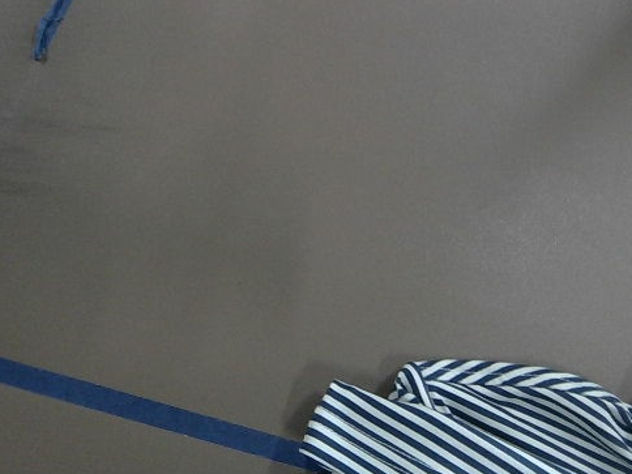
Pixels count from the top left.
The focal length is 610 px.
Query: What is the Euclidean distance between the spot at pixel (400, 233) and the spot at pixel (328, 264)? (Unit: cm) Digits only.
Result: 4.1
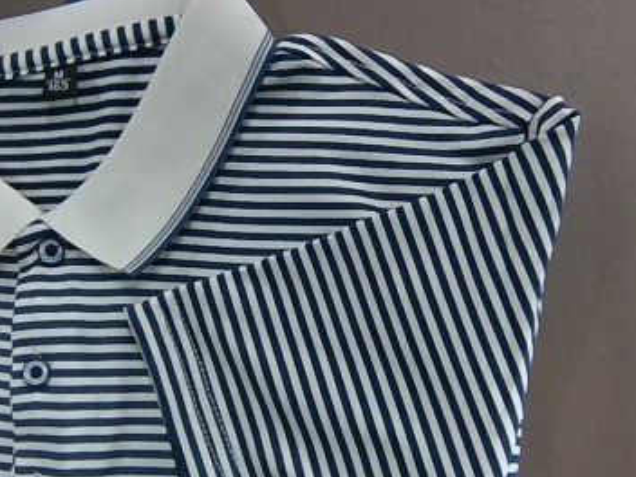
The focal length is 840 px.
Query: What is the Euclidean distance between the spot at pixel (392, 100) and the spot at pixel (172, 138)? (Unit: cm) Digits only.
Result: 8.9
